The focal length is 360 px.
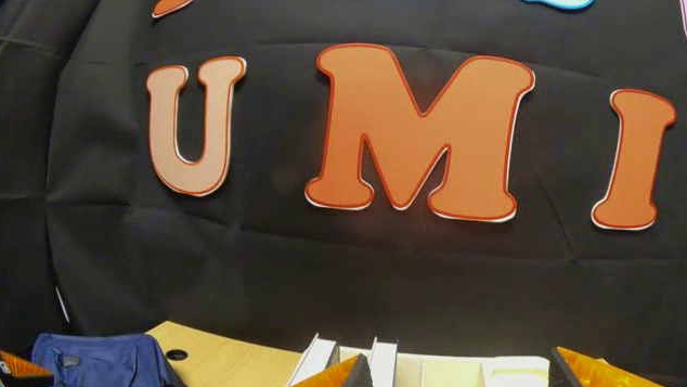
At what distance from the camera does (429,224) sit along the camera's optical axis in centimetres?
61.3

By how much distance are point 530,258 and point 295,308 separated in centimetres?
49.9

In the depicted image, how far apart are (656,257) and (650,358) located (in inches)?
13.92

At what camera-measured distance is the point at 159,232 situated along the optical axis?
30.45 inches

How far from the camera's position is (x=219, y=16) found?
649mm

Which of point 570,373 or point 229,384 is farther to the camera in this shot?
point 229,384

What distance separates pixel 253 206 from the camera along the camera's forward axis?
685 millimetres

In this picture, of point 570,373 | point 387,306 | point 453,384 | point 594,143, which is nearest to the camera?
point 570,373

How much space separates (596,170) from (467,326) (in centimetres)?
44.6

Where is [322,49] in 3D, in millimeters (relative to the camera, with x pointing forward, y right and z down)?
(613, -57, -307)

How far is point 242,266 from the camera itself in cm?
71.9

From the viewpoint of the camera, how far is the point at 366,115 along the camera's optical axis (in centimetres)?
60.5

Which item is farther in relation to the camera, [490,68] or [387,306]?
[387,306]

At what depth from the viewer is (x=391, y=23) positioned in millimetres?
581

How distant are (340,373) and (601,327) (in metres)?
0.76

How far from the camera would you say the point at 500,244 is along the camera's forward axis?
0.59 m

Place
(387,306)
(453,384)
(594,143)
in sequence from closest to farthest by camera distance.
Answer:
(453,384) < (594,143) < (387,306)

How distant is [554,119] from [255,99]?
572 millimetres

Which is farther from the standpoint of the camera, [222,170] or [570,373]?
[222,170]

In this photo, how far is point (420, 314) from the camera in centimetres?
64.6

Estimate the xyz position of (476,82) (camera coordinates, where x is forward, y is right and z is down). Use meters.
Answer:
(0.555, 0.223, -0.227)

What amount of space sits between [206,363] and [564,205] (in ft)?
2.76

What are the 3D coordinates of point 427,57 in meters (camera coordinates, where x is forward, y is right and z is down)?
(0.574, 0.137, -0.280)
